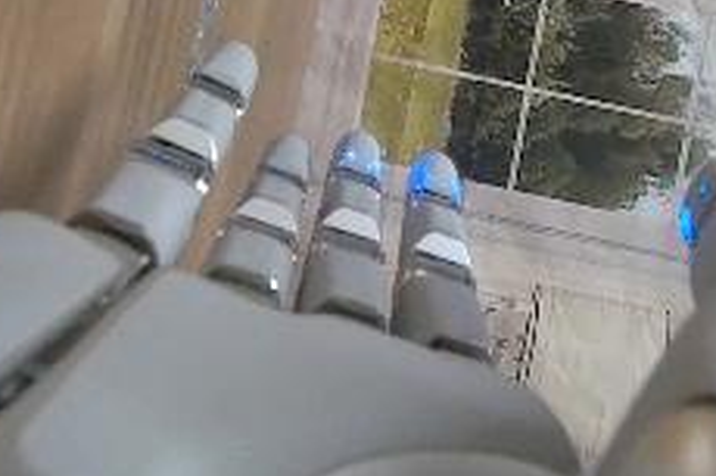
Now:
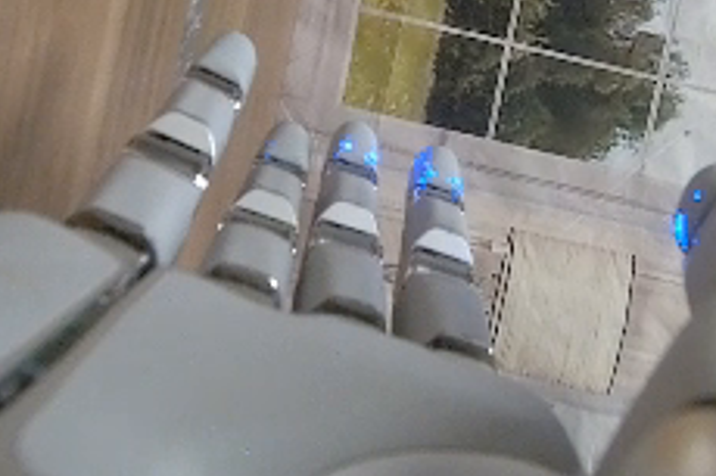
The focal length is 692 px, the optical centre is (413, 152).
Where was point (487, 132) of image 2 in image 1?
[507, 181]
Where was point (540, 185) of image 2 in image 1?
[566, 238]
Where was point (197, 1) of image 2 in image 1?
[202, 36]
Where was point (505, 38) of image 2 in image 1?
[524, 83]
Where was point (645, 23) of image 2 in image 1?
[672, 65]
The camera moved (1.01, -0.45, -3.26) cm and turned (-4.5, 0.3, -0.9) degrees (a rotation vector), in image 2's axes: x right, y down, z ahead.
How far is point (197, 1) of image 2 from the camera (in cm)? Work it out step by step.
In image 1: (202, 36)
Lens distortion: small, but non-square pixels can throw off triangulation
Estimated depth ≈ 31.0 cm
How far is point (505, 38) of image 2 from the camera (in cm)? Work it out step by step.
In image 1: (524, 83)
Lens distortion: small, but non-square pixels can throw off triangulation
Estimated depth ≈ 57.0 cm
